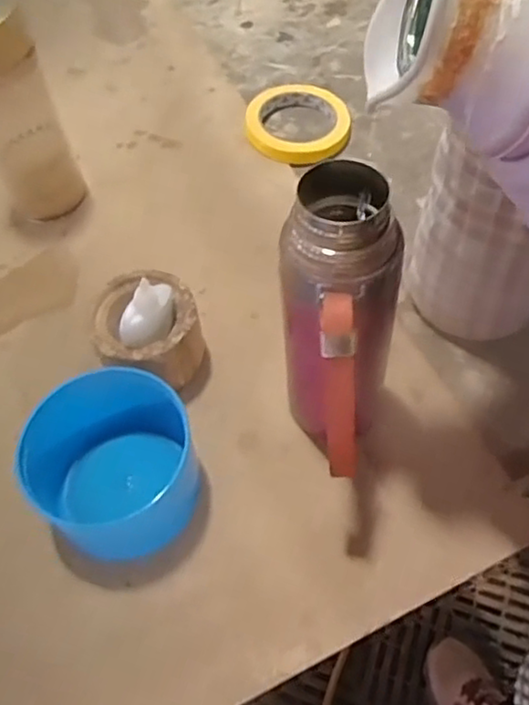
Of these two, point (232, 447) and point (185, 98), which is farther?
point (185, 98)

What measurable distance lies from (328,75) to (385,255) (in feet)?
1.47

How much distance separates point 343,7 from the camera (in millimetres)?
745

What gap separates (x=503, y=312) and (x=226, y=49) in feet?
1.46

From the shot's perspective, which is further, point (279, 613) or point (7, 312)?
point (7, 312)

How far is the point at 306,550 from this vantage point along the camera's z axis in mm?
440

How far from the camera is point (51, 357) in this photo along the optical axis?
52.6cm

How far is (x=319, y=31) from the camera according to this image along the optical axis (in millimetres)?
732

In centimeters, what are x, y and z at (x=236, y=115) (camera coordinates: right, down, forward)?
(-2.9, -24.5, 65.6)

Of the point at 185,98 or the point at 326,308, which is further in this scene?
the point at 185,98

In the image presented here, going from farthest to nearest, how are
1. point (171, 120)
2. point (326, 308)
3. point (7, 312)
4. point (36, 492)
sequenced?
point (171, 120) > point (7, 312) > point (36, 492) > point (326, 308)

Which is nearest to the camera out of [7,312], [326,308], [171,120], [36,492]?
[326,308]

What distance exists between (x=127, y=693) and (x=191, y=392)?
204 millimetres

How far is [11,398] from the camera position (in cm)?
51.0

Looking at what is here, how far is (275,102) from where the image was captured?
65.8 centimetres

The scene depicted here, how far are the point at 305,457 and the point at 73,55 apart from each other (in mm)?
529

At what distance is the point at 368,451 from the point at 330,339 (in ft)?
0.56

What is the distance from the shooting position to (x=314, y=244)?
32.2 centimetres

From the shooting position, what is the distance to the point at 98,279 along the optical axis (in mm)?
560

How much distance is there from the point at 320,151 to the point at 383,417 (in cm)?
27.2

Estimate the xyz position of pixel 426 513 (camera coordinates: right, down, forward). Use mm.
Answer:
(109, 108, 448)

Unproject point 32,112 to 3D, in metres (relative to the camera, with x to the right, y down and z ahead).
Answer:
(-0.183, -0.189, 0.501)

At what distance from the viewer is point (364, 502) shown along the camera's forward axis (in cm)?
45.3
